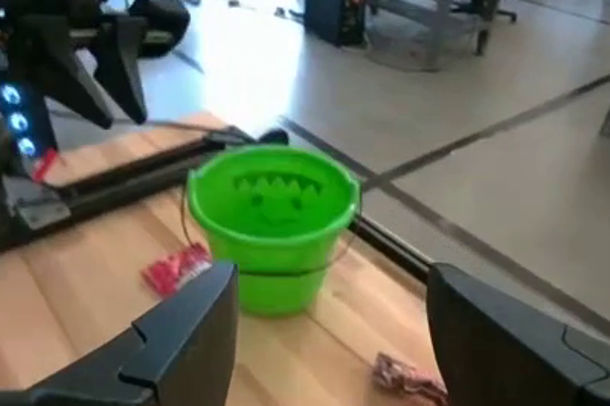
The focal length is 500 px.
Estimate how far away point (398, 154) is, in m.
2.50
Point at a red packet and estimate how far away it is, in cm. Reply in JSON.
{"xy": [186, 263], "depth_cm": 57.9}
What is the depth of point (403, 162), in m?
2.44
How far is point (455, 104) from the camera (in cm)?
300.8
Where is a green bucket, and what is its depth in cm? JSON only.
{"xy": [275, 194], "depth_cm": 57.5}
